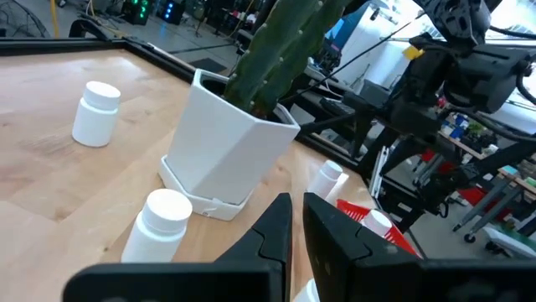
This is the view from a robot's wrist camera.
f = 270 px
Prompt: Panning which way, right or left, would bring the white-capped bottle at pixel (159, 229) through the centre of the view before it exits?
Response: left

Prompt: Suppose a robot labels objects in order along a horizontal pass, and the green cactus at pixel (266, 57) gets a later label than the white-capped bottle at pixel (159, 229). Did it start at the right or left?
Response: left

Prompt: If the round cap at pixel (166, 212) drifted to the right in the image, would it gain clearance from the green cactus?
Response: no

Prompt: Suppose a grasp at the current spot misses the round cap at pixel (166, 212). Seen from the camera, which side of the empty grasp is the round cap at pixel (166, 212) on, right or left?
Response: left

